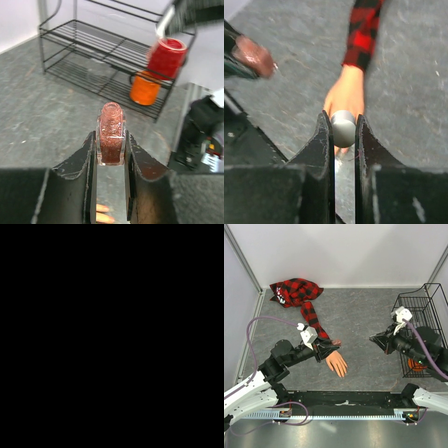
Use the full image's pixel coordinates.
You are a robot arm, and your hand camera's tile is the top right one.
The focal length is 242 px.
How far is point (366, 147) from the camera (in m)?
0.093
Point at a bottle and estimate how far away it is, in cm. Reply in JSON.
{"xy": [252, 56], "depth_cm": 22.4}
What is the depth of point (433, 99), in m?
0.503
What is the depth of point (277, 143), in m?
0.537
